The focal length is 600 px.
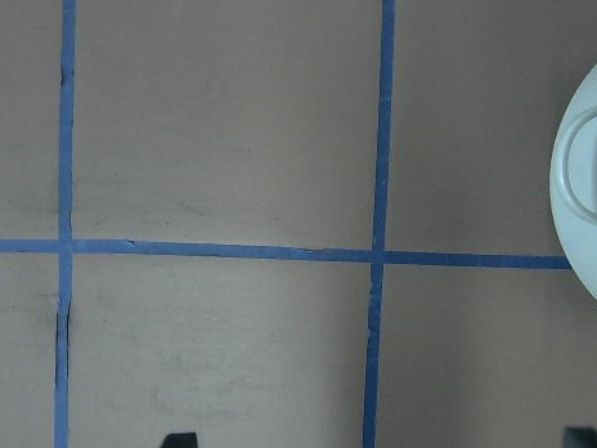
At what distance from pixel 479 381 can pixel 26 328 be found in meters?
0.354

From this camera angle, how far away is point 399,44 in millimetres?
450

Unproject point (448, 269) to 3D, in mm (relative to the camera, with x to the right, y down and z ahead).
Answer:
(117, 36, 457)

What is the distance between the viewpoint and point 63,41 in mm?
457

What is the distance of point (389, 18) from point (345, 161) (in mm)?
113

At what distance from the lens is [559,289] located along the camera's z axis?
0.455 metres

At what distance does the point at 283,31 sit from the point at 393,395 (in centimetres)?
29.4

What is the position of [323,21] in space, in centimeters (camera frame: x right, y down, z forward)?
(1.9, -15.3, 45.1)

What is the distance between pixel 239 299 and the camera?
0.464m

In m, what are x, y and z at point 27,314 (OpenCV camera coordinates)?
(-0.208, 0.070, 0.469)

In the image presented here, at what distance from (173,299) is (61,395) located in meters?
0.116

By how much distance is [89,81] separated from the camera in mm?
458

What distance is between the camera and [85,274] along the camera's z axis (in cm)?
46.6

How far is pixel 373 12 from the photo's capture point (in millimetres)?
449

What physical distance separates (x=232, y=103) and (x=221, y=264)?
0.404ft

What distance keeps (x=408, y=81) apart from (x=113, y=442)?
1.185ft

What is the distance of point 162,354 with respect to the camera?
468 mm

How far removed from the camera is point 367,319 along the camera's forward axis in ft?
1.514
